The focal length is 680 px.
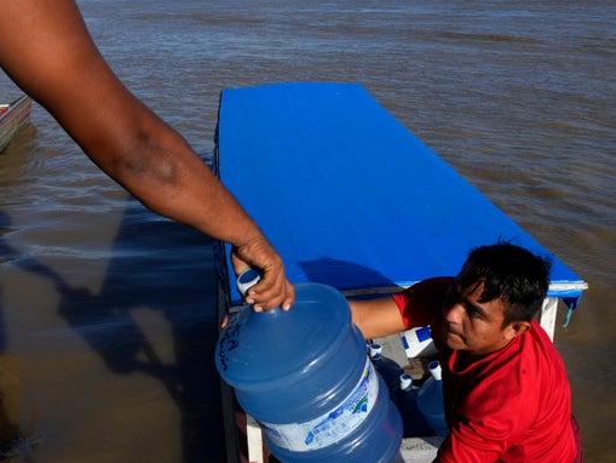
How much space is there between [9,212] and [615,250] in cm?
766

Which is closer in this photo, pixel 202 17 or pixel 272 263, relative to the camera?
pixel 272 263

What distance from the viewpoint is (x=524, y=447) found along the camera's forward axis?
240 cm

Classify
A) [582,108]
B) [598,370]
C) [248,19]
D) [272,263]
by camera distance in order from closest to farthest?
[272,263] < [598,370] < [582,108] < [248,19]

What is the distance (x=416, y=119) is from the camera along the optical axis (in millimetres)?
13120

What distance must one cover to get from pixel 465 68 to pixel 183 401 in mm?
15069

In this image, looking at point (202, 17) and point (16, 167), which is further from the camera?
point (202, 17)

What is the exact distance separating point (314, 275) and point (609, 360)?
341 cm

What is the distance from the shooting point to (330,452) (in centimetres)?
244

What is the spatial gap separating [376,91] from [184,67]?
6729 mm

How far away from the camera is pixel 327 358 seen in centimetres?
247

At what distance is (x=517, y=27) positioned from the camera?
1071 inches

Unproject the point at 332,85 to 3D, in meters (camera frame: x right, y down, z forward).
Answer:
(0.28, -1.58, 7.63)

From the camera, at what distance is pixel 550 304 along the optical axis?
3228mm

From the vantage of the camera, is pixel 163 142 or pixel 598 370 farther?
pixel 598 370

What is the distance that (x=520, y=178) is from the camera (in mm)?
9739

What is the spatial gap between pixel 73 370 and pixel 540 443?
4.35 meters

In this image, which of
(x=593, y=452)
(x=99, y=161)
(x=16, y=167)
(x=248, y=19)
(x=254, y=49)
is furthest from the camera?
(x=248, y=19)

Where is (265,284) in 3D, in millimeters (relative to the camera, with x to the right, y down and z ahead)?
(-133, 174, 2210)

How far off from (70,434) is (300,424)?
10.7ft

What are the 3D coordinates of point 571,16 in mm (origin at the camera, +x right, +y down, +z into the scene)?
(12051, -9700, 31271)

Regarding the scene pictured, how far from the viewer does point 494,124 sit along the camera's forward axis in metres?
12.6

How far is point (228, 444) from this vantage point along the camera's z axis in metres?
4.06
